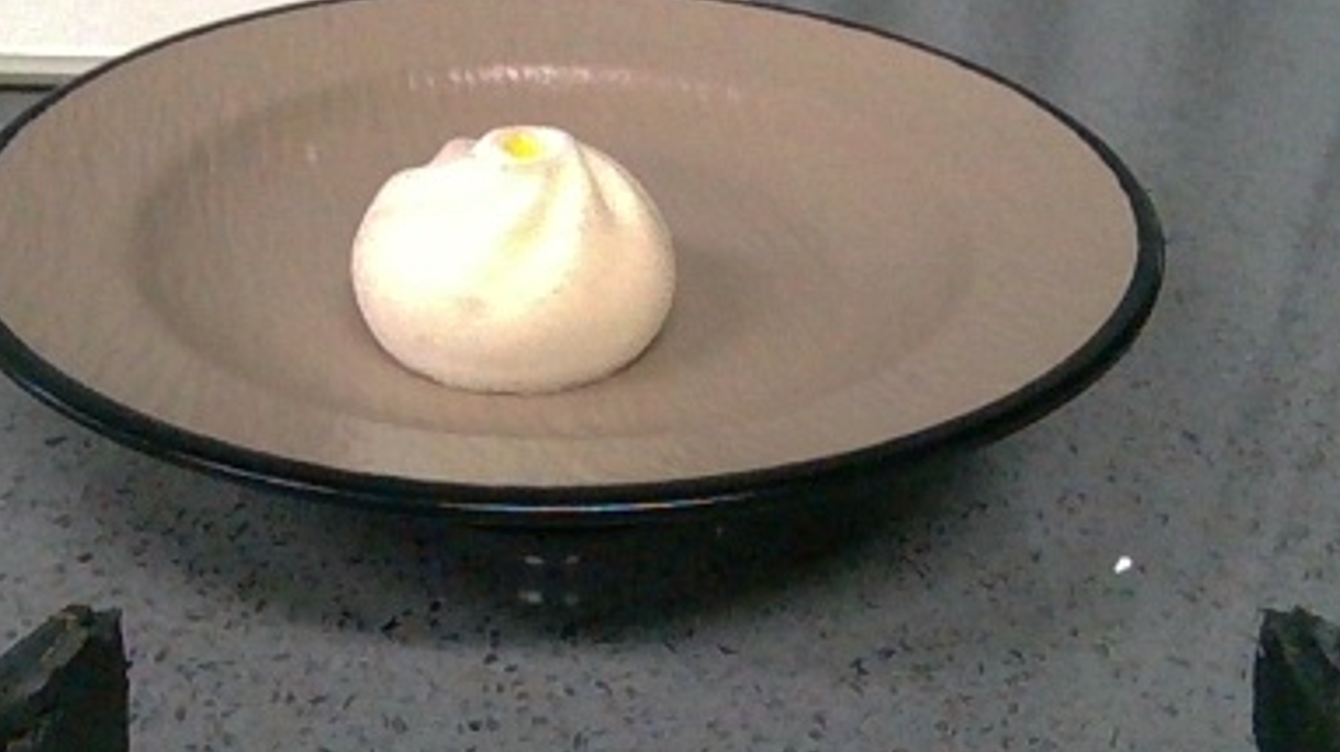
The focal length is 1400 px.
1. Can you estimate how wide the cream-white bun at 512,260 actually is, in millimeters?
57 millimeters
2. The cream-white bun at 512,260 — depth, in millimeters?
231 millimeters
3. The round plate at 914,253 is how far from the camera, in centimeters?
27.8 centimeters
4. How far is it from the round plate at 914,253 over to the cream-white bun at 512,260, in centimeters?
9.2 centimeters
